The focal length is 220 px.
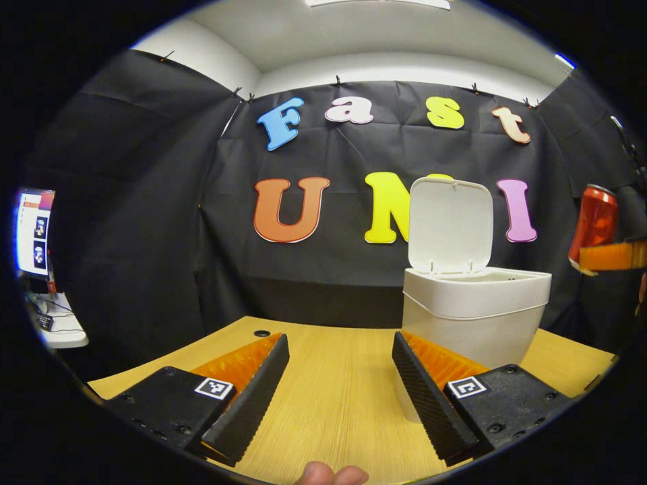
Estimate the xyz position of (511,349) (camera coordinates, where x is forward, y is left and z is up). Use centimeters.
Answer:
(15.6, -22.9, -15.3)

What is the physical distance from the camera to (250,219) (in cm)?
82.6

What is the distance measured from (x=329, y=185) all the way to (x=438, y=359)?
786 millimetres

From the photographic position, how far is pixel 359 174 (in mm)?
782

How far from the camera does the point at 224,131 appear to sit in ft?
2.782

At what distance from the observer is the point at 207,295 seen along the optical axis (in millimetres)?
782

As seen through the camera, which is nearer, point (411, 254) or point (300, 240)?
point (411, 254)

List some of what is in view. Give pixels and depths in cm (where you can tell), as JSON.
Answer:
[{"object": "monitor", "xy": [31, 232]}, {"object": "wooden table", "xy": [333, 398], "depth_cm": 29.9}, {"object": "white shelf", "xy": [57, 330]}, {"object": "can", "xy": [594, 216]}, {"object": "bin", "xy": [475, 313], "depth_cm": 16.3}]

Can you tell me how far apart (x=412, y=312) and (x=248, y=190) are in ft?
2.658

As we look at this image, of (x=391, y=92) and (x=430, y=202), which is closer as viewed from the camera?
(x=430, y=202)

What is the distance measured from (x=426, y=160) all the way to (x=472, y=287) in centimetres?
75.9

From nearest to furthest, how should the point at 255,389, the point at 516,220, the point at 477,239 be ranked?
the point at 255,389 → the point at 477,239 → the point at 516,220

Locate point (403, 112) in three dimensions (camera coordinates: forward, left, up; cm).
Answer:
(75.9, -34.2, 67.9)

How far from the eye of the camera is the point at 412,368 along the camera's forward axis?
94mm

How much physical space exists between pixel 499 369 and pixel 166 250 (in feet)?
2.928

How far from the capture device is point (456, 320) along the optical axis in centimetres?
17.2

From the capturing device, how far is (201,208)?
79.1cm

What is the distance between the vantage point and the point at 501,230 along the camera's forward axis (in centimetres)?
61.3
